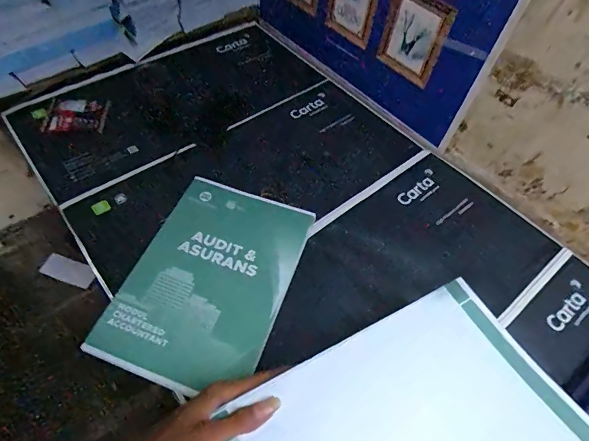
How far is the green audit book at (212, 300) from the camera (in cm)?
57.3
